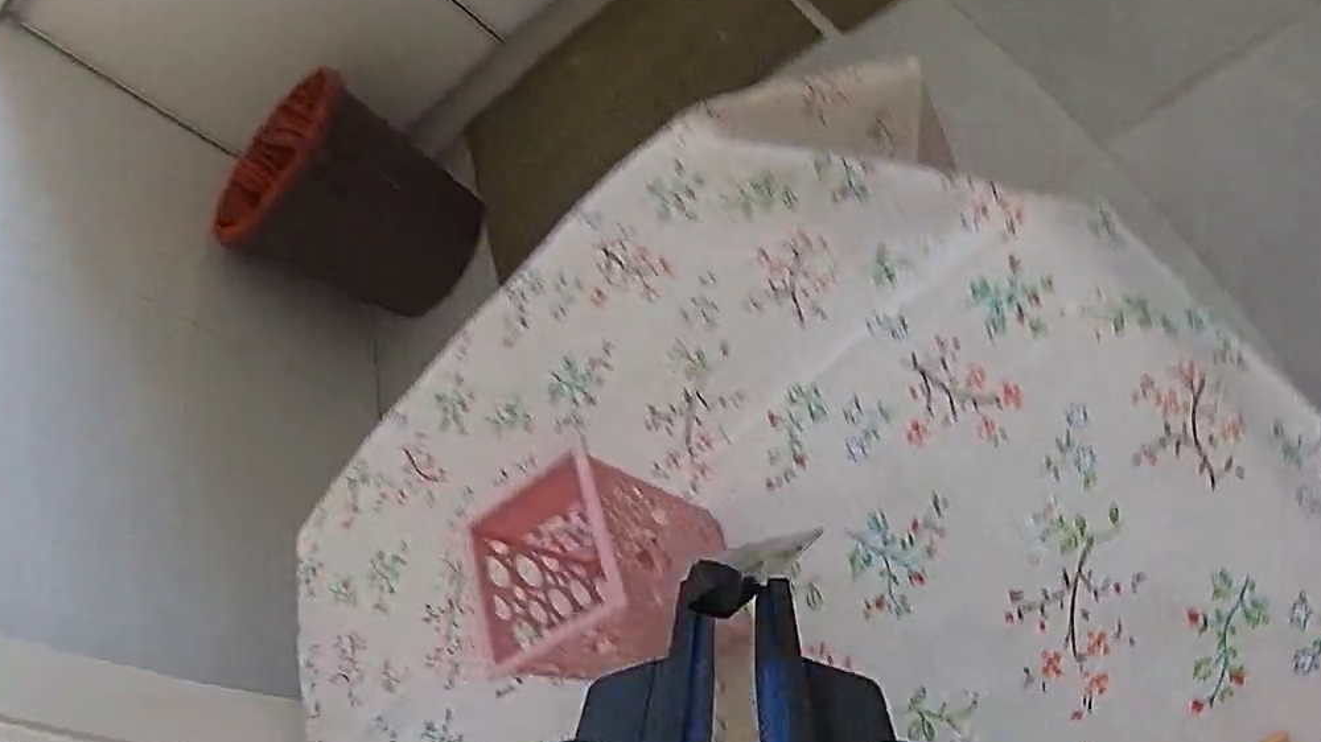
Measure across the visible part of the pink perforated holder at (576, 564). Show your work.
Real span ≈ 9.2 cm
Opposite edges: (527, 674), (626, 473)
Apparent span = √((626 - 527)² + (674 - 473)²) = 224 px
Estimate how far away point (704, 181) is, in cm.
46.9
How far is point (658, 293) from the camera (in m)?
0.46
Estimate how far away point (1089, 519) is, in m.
0.31
